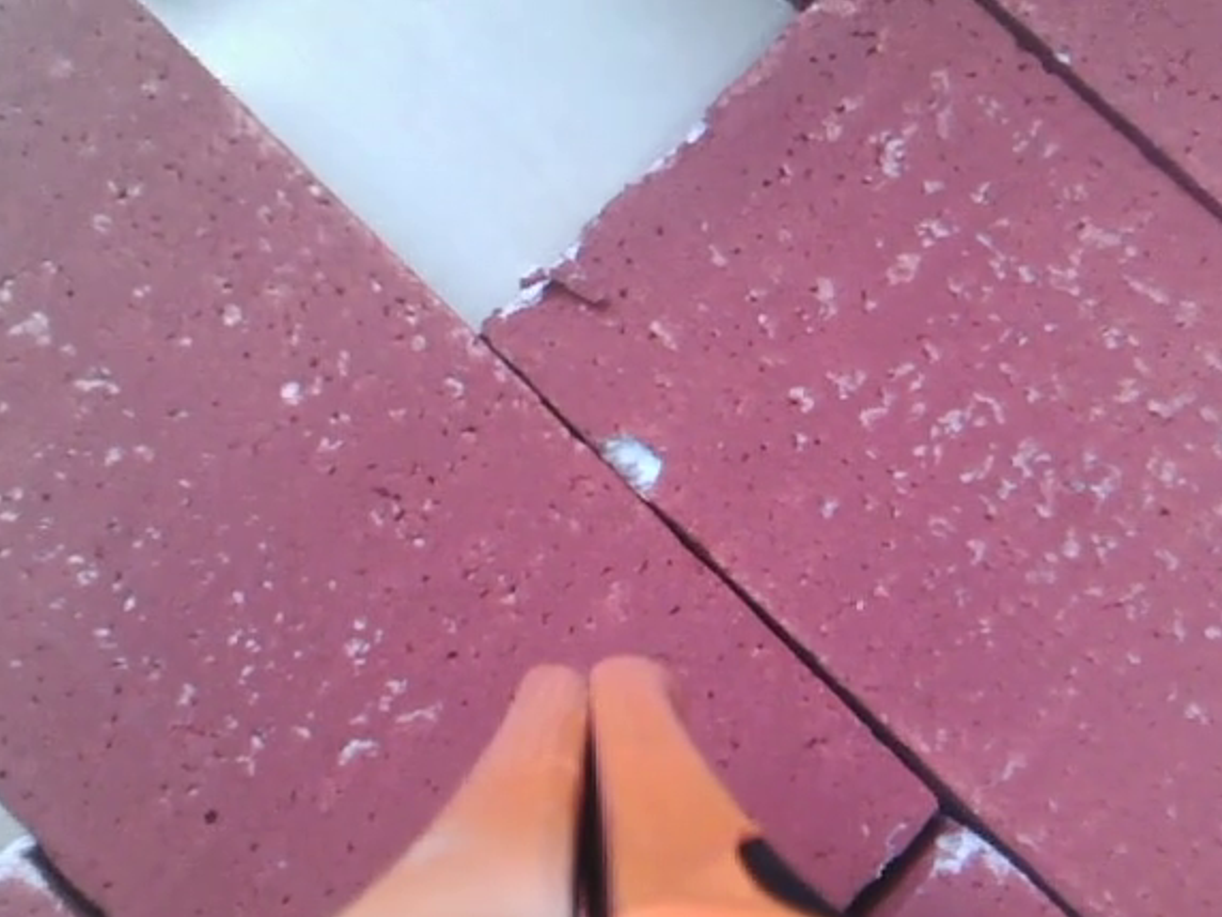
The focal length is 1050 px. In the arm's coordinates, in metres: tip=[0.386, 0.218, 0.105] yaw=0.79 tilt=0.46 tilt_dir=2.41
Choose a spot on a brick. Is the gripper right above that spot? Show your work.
Brick: at (947, 366)
Where the gripper would land: (597, 676)
Gap right in the image ≈ 0.067 m
Gap up in the image ≈ 0.059 m
Image right, in the arm's axes = (cos(yaw), sin(yaw)) = (cos(0.79), sin(0.79)) = (0.704, 0.710)
Image up, in the arm's axes = (-sin(yaw), cos(yaw)) = (-0.710, 0.704)
Move = gap right · image right + gap up · image up = 0.067 · (0.704, 0.710) + 0.059 · (-0.710, 0.704) = (0.005, 0.089) m
Target = tip + move = (0.386, 0.218) + (0.005, 0.089) = (0.391, 0.307) m
Distance to move = √(0.005² + 0.089²) = 0.089 m
Lined up (within 0.02 m)? 0.089 ≥ 0.02, so no
